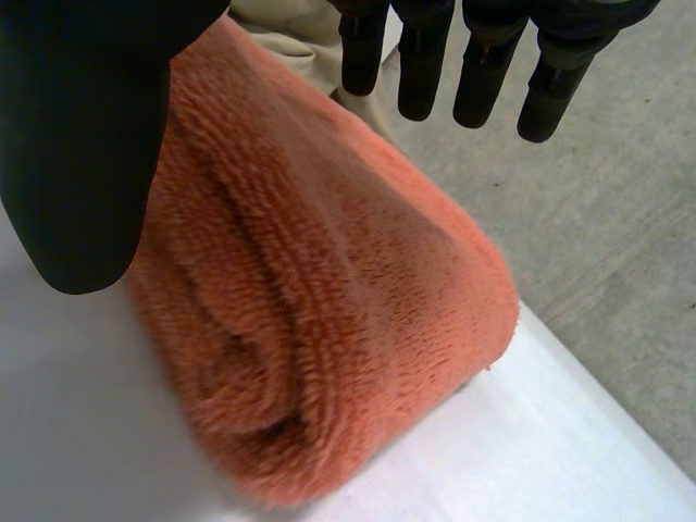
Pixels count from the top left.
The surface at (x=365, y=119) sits 56 centimeters from the camera.
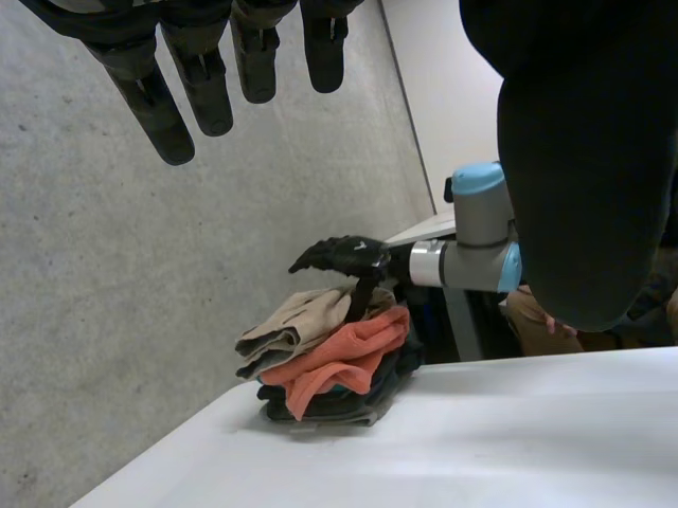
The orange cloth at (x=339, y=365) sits 55 centimeters from the camera.
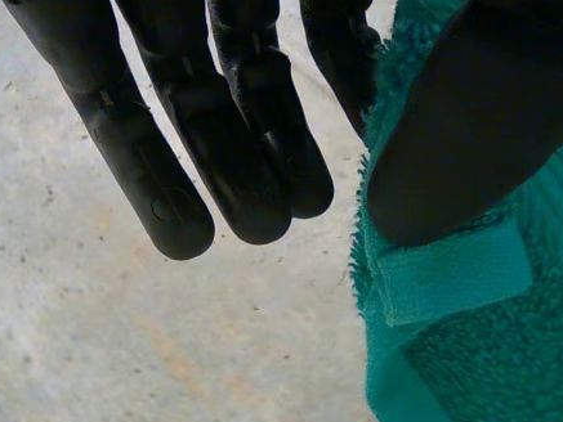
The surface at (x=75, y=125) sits 68 centimeters from the camera.
